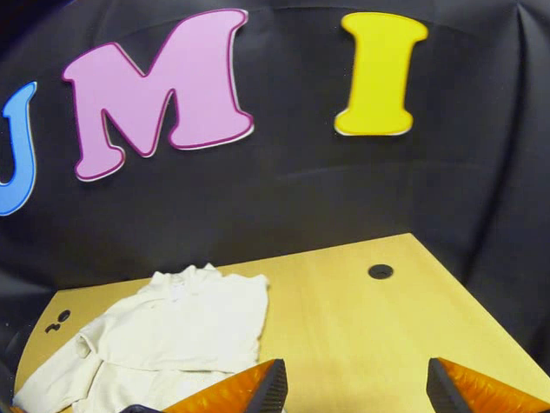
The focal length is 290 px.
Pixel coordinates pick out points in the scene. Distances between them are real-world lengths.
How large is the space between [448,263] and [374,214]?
0.280 meters

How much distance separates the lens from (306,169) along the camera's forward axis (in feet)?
1.795

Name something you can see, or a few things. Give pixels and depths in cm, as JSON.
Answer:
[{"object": "garment", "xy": [178, 330], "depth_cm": 46.7}]

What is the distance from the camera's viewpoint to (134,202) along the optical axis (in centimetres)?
53.8

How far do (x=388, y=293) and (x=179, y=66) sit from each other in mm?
609

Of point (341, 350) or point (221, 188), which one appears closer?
point (341, 350)

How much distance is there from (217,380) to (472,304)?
0.463 metres

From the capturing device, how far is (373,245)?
0.646m

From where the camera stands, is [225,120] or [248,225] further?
[248,225]

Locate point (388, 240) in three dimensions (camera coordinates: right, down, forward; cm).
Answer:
(28.5, 9.4, 65.3)

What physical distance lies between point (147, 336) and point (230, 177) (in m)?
0.392

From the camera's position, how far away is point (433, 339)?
33.8cm

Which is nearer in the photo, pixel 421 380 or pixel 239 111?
pixel 421 380

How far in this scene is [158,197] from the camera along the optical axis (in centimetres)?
54.3

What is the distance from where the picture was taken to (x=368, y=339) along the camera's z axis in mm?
379

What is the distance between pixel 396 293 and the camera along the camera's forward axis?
466 millimetres

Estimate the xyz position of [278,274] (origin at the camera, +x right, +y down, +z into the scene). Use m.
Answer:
(0.005, 0.171, 0.609)

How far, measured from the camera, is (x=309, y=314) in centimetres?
46.9
